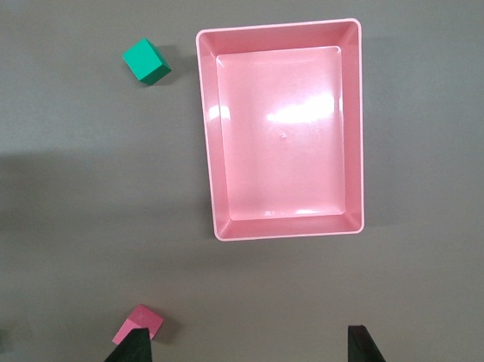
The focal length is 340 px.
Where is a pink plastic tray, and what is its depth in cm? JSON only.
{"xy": [282, 84], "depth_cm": 59.3}
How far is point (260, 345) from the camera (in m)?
0.699
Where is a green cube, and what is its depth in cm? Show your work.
Location: (149, 65)
Endpoints: (133, 72), (160, 52)
Size in the image = sqrt((160 - 133)^2 + (72 - 52)^2) = 34 px
True size ≈ 5.4 cm
Depth = focal length * true size / size in the image = 340 * 5.4 / 34 = 54.0 cm
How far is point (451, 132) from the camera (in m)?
0.605
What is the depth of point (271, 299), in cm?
67.8
